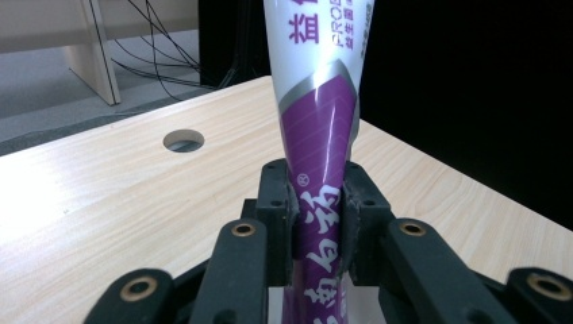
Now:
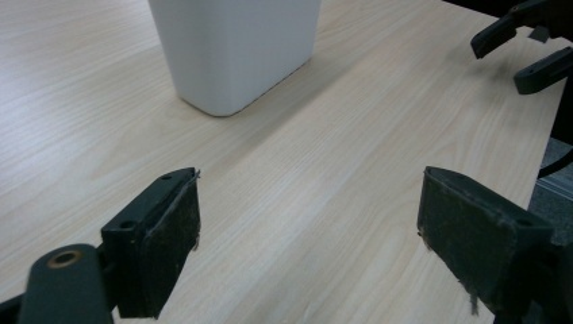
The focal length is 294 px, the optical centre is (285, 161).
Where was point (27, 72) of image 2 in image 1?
out of view
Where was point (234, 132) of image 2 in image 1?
out of view
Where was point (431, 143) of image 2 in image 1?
out of view
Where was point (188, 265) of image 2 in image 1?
out of view
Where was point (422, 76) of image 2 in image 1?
out of view
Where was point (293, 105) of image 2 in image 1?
out of view
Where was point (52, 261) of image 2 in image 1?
on the gripper
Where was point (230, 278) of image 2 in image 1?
out of view
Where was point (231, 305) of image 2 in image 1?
out of view
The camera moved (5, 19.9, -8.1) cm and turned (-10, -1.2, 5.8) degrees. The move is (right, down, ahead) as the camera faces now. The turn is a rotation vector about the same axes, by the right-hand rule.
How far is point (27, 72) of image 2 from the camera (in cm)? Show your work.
Match in image 1: out of view, so can't triangulate
Estimated depth ~ 26.9 cm
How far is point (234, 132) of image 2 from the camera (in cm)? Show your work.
Match in image 1: out of view, so can't triangulate
Estimated depth ~ 23.2 cm
